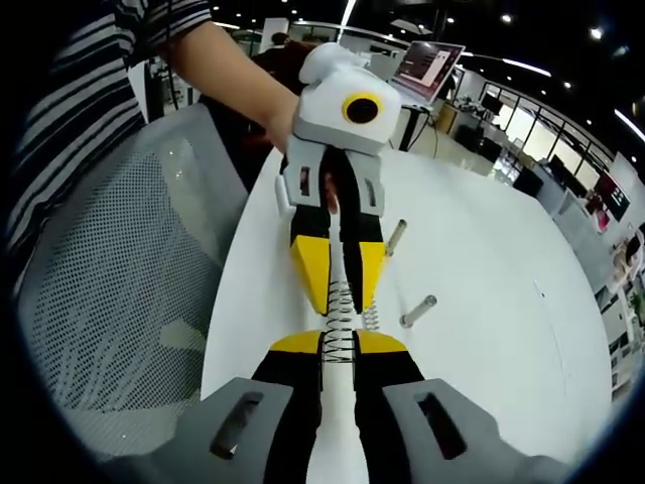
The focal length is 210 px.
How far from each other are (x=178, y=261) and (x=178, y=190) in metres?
0.08

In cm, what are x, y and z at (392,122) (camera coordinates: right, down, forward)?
(4.5, -8.6, 13.6)

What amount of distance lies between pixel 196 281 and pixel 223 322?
6.2 cm

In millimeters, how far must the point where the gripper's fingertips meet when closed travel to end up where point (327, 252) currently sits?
54

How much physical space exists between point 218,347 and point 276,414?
0.552ft

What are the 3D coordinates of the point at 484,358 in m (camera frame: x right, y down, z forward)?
(0.196, 0.153, 0.190)

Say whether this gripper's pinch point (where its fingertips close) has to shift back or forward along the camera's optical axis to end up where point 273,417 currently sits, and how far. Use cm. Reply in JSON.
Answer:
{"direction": "back", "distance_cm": 8.5}

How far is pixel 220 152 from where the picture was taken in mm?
265

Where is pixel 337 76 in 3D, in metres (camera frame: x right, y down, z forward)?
(0.004, -0.109, 0.112)

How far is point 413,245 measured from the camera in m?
0.31

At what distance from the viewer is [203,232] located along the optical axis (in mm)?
232

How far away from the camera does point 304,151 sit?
14.9 cm

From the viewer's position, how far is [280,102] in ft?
0.61

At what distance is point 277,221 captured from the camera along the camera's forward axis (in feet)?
0.98

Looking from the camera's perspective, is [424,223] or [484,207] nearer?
[424,223]

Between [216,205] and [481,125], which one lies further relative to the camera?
[481,125]

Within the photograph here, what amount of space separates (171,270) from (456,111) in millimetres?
5133

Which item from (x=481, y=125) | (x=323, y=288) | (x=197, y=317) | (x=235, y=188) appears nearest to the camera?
(x=323, y=288)

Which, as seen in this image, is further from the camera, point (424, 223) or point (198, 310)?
point (424, 223)

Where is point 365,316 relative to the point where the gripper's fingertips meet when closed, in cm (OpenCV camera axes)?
(3.3, 2.2, 9.4)

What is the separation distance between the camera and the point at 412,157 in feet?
1.85

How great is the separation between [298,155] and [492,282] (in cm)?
35.3

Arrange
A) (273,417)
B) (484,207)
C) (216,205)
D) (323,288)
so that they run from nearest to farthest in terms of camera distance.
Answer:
(273,417) → (323,288) → (216,205) → (484,207)

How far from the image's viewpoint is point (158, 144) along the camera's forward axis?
15.8 cm

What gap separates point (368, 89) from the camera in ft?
0.37

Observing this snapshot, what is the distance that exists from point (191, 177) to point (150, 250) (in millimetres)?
106

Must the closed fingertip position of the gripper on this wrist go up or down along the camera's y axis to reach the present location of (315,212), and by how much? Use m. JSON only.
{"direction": "up", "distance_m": 0.079}
